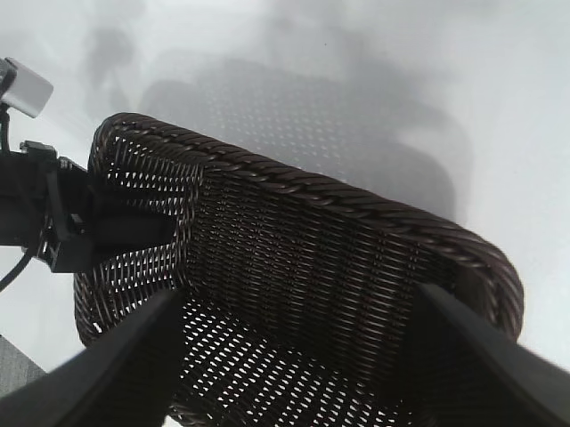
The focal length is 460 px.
Q: is the basket located at (356, 200) closer than 20 inches to the camera
A: Yes.
Q: What distance separates the spot at (41, 140) from the camera?
A: 18.7 inches.
Q: Quick one: depth of the spot at (497, 97)?
A: 11.5 inches.
Q: For this image, determine the depth of the spot at (397, 328).
A: 12.5 inches.
Q: How far into the scene is the spot at (288, 128), counting from the camera?
A: 14.0 inches.
Q: For this photo, is the spot at (545, 170) or the spot at (368, 343) closer to the camera?
A: The spot at (545, 170).
Q: What's the depth to the spot at (540, 163)?
A: 11.2 inches.
Q: How far is the basket located at (356, 200) away from the spot at (545, 170)?
A: 5.5 inches.
